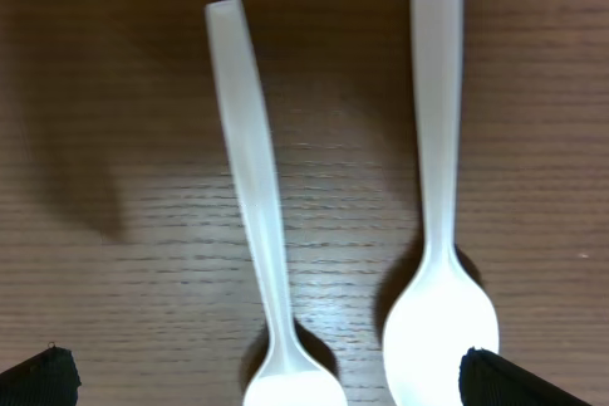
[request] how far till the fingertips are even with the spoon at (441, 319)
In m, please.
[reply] 0.037
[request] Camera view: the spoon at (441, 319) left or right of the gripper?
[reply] right
